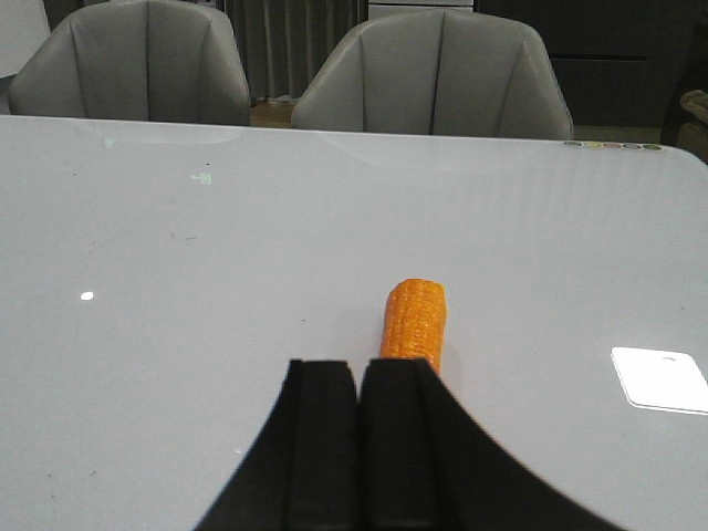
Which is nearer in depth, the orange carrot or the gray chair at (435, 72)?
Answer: In this photo, of the orange carrot and the gray chair at (435, 72), the one closer to the camera is the orange carrot.
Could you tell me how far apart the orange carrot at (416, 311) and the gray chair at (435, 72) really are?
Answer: From the orange carrot at (416, 311) to the gray chair at (435, 72) it is 739 mm.
